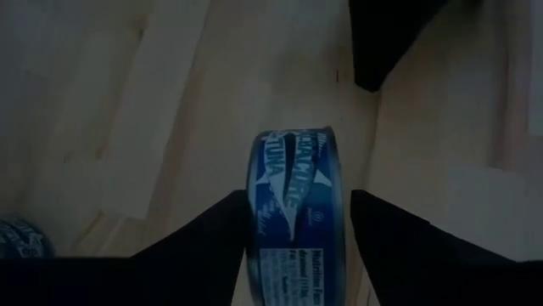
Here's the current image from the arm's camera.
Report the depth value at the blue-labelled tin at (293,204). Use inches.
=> 3.6 in
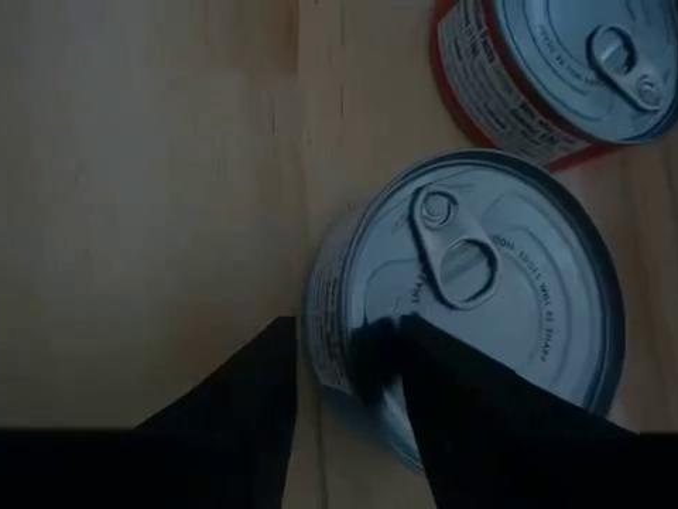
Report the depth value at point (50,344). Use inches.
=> 4.2 in
